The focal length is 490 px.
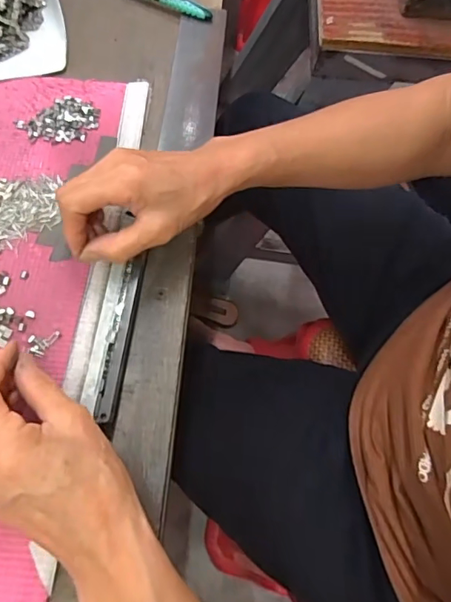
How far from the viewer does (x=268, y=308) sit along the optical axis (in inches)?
44.19

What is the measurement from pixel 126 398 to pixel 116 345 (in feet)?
0.14

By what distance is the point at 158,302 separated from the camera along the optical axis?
392 mm

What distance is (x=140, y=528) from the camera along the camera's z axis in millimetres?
296

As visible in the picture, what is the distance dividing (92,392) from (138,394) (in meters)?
0.04

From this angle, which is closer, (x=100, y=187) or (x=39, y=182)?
(x=100, y=187)

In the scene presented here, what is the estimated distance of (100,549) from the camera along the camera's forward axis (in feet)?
0.93

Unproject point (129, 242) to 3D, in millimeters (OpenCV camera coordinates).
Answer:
(-66, -43, 328)

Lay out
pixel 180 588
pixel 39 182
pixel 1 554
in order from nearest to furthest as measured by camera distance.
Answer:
pixel 180 588
pixel 1 554
pixel 39 182

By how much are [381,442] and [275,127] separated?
27.4 cm

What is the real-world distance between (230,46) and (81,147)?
1.15 meters

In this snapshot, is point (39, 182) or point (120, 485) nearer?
point (120, 485)

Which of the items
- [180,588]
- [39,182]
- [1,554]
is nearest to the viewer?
[180,588]

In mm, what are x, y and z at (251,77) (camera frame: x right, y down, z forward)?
(55, -464, 938)

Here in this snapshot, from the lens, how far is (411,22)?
540 mm

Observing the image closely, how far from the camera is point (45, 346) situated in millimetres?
358

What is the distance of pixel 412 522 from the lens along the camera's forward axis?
44.6 centimetres

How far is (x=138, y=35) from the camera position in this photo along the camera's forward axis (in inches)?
18.01

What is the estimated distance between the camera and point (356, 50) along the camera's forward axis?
543 millimetres

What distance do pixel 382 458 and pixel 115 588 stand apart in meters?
0.26

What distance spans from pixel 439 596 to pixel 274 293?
737mm

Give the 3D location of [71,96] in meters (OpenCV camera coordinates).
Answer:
(-0.146, -0.195, 0.415)
